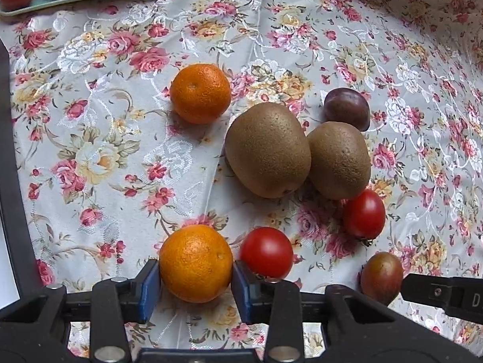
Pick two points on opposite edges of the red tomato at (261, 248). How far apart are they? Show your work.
Physical size ≈ 3.2 cm
Opposite edges: (244, 238), (291, 266)
Apparent size = √((291 − 244)² + (266 − 238)²) = 55 px
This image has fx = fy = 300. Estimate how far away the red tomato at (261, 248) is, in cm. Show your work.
Distance from the camera = focal length × physical size / apparent size = 300 × 3.2 / 55 = 17.5 cm
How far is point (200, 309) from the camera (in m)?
0.173
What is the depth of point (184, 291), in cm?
13.7
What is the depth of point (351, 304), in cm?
8.5
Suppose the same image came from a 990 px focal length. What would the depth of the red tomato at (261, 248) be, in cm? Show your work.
Distance from the camera = focal length × physical size / apparent size = 990 × 3.2 / 55 = 57.6 cm
